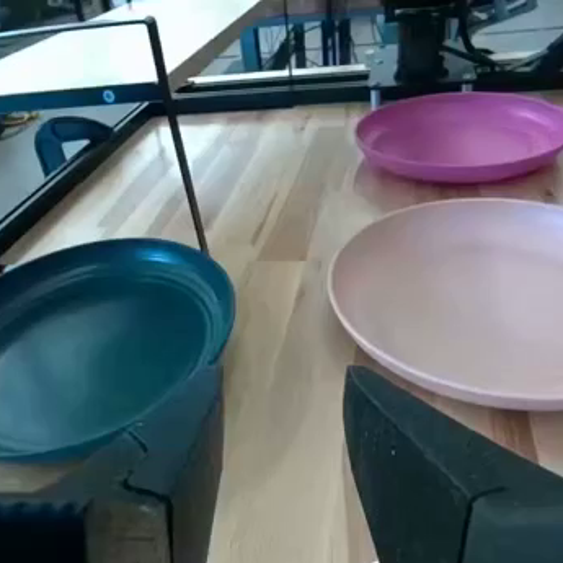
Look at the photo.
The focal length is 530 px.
The pink plate near (521,307): left or right of the hand?
1) right
2) left

1

So how far away from us is the pink plate near (521,307) in this picture?
1) 154 millimetres
2) 323 millimetres

2

